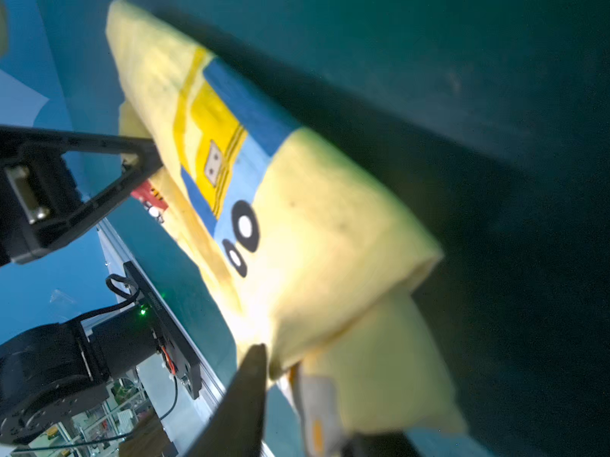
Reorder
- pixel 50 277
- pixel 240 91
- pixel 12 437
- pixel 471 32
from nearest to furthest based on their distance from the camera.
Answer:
pixel 471 32
pixel 240 91
pixel 12 437
pixel 50 277

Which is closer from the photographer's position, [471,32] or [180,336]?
[471,32]

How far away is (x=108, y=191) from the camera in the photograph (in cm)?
13.1

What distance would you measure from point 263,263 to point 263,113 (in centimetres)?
4.5

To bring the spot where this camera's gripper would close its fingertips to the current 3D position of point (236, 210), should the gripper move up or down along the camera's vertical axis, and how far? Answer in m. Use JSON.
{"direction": "up", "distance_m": 0.054}

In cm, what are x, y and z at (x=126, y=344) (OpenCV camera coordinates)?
(-20.8, 12.5, 28.8)

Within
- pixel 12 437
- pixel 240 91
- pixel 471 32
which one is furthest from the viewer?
pixel 12 437

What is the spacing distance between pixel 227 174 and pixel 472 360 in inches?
3.67

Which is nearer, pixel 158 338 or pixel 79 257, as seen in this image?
pixel 158 338

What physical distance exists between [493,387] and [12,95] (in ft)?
1.96

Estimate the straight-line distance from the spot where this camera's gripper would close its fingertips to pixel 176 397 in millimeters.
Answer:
399

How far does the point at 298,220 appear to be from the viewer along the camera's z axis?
0.07 m

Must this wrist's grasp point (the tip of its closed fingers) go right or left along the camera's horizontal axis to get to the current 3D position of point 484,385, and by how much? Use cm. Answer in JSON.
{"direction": "right", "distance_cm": 5.7}

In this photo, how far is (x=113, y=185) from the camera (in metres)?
0.13

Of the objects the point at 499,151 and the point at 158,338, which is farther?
the point at 158,338

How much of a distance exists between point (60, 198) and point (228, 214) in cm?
9.8

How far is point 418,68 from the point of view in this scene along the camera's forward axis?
6.2 cm

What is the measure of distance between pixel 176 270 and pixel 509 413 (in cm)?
24.4

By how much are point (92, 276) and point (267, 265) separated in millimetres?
666

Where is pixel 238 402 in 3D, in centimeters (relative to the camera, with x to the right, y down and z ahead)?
(-1.7, 4.2, 6.7)

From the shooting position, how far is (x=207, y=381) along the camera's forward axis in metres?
0.28

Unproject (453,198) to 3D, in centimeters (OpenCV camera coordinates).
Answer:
(3.8, -0.7, 6.9)

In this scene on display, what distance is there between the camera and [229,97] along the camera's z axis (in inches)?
3.34

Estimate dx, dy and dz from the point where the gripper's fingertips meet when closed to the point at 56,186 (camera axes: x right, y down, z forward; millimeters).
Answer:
(-118, -67, 22)

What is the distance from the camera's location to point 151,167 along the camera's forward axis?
0.14m

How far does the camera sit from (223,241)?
0.317 feet

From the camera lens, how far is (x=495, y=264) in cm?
6.8
